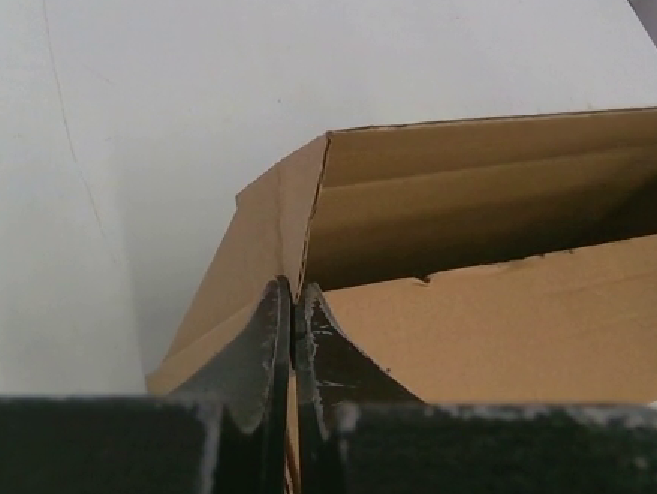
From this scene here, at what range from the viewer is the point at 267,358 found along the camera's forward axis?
96 mm

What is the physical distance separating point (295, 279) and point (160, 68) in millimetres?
329

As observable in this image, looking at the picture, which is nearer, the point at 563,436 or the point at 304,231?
the point at 563,436

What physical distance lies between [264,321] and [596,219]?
25.5 centimetres

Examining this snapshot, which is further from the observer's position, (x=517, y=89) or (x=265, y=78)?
(x=517, y=89)

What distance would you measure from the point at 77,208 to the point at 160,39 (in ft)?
0.516

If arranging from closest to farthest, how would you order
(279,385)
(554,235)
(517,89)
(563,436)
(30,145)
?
(563,436)
(279,385)
(554,235)
(30,145)
(517,89)

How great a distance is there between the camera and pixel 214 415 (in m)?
0.040

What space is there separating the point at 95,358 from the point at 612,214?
293 millimetres

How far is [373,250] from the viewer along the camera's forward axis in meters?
0.251

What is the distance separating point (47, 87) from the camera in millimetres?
380

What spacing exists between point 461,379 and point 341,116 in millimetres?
307

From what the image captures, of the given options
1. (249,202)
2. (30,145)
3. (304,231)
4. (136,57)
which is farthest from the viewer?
(136,57)

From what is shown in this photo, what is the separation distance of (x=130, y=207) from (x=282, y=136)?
129 mm

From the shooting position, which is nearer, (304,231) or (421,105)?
(304,231)

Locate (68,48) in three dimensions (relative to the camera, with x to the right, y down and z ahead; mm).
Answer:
(-184, -140, 399)

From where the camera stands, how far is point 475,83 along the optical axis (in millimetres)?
551

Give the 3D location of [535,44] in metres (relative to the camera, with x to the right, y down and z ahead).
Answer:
(0.217, -0.214, 0.617)

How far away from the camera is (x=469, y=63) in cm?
56.0

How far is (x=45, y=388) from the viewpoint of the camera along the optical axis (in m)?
0.307

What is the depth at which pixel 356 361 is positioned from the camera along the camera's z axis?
0.095 metres

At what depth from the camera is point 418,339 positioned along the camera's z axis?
0.669ft

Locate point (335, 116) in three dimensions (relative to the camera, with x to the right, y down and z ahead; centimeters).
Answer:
(0.6, -10.5, 46.7)
